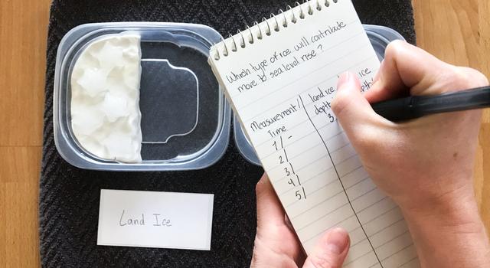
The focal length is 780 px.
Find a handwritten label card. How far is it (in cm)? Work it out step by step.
Location: (155, 219)
Edges: (99, 217), (210, 222)
Apparent size = sqrt((210 - 99)^2 + (222 - 217)^2) = 111 px
Real size ≈ 9.0 cm
Depth = focal length * real size / apparent size = 780 * 9.0 / 111 = 63.2 cm
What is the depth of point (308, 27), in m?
0.513
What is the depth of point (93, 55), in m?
0.628
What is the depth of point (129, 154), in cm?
62.0
